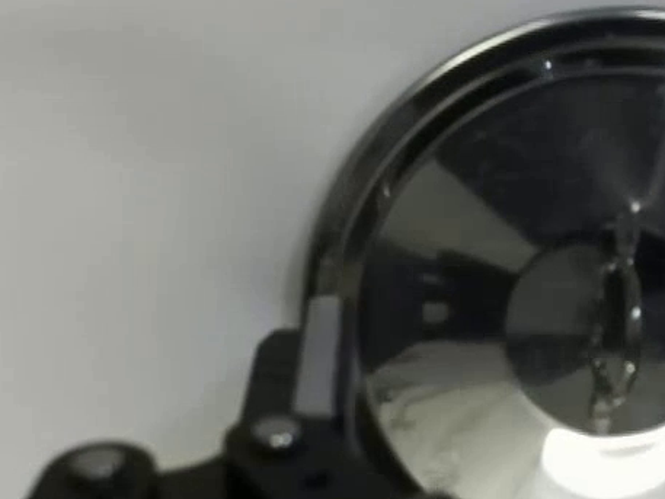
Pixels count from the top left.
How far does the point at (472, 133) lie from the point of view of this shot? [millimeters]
167 millimeters.
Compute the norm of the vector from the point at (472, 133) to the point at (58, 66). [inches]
3 inches.
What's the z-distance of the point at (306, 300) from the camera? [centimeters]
18 centimeters.
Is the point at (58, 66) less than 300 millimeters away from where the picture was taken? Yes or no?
Yes.
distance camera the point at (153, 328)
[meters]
0.19 meters.
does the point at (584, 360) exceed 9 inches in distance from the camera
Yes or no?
No.
